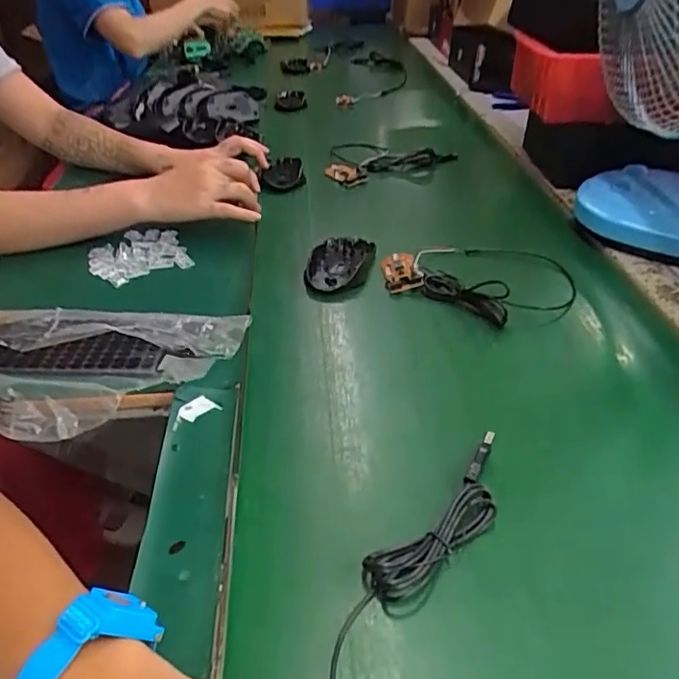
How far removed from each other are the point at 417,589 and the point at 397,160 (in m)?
0.733

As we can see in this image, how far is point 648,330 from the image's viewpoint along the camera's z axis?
58.7cm

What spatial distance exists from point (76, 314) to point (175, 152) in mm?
375

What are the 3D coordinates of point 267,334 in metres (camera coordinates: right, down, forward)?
(-0.074, -0.005, 0.597)

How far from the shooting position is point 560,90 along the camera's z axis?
77.6cm

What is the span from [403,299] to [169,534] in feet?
1.123

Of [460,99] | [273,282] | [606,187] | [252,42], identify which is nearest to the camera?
[273,282]

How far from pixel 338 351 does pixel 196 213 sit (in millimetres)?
280

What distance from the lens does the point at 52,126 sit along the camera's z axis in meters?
0.894

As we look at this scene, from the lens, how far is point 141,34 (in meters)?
1.560

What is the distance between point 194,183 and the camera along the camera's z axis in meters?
0.688

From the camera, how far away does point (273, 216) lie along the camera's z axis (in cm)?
79.2

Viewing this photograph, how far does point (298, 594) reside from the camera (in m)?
0.601

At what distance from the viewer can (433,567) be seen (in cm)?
34.7

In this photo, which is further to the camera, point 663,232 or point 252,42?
point 252,42

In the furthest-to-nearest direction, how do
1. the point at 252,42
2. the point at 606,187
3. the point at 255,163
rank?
the point at 252,42 > the point at 255,163 > the point at 606,187

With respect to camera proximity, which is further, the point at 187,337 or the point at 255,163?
the point at 255,163

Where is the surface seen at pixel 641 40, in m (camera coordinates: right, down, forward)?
(0.315, -0.312, 0.614)

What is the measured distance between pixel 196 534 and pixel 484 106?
114.0 cm

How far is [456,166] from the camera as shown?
3.093 ft

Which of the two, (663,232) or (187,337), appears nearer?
(187,337)

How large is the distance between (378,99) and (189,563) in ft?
3.790

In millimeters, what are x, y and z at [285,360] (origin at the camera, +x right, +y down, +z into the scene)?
(-51, 19, 554)
